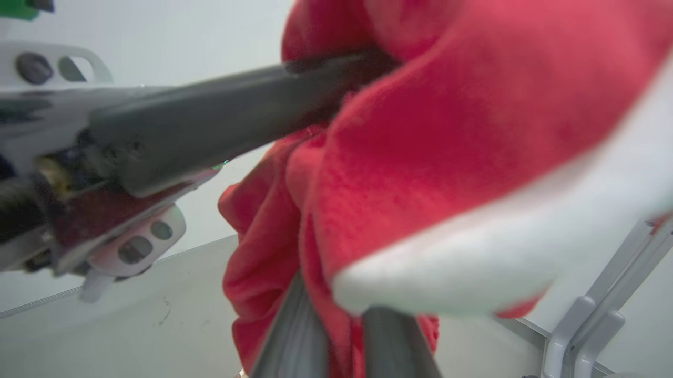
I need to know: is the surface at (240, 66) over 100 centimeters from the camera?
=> No.
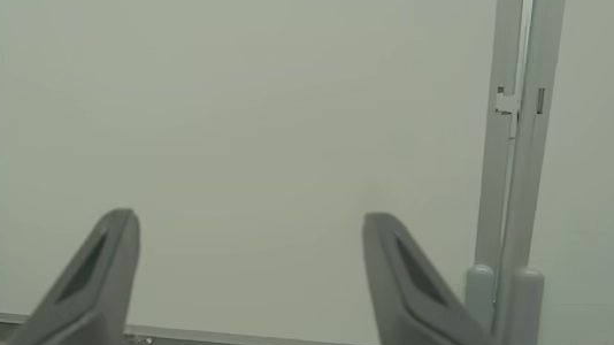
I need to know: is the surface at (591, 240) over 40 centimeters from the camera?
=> Yes.
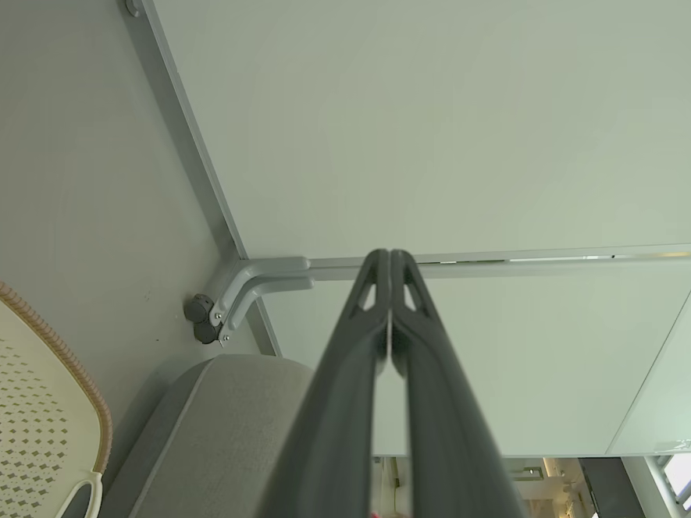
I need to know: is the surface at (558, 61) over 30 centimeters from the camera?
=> Yes.
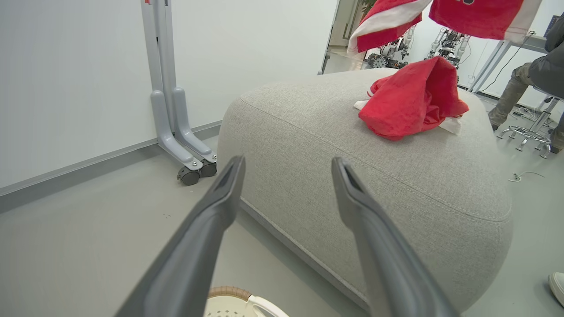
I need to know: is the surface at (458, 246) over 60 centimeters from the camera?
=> No.
